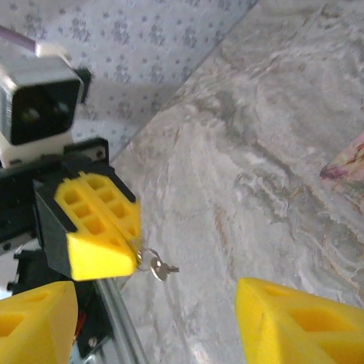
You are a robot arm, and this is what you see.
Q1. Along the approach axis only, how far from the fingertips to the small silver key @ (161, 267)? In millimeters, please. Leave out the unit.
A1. 60

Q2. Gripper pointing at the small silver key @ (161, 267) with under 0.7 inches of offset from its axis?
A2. No.

